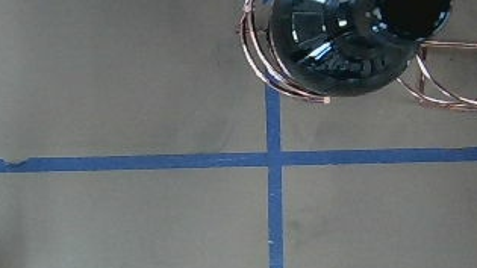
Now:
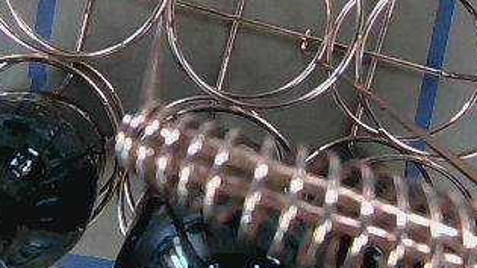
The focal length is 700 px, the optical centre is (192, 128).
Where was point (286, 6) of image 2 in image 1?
out of view
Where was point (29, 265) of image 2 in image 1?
[389, 72]
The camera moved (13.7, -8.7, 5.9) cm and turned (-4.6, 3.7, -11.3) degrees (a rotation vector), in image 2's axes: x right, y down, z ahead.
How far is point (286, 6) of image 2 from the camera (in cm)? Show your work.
Match in image 1: out of view, so can't triangulate
Estimated depth ≈ 41.8 cm
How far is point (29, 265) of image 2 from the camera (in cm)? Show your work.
Match in image 1: (389, 72)
Lens distortion: small
Without the rotation = (389, 72) rotated by (4.6, -3.7, 11.3) degrees = (355, 52)
Shift in x = 355 - 29 = 326 px
Pixels from centre = 355 - 192 = 163 px
Depth = (focal length * move right - pixels from centre * move ahead) / shift = (700 * 13.7 - 163 * 5.9) / 326 = (9590 - 961.7) / 326 = 8628.3 / 326 = 26.5 cm
